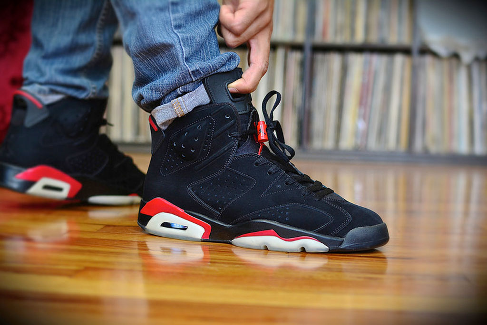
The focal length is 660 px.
How long would the perforated panel on shoe located at (292, 216) be if I held it up to a ruler, in centimeters?
Answer:
11.2
How long is the black sneaker located at (243, 184) in reality, in centimeters?
Answer:
31.4
Sanity check: how long is the white midsole located at (238, 241) really, in centimeters?
Answer:
21.9
Compute the depth of the black rubber outsole located at (283, 230) in camera coordinates. (Unit: centimeters)
Answer:
78.5
Depth reading at the white midsole located at (238, 241), in centimeters?
Answer:
80.4
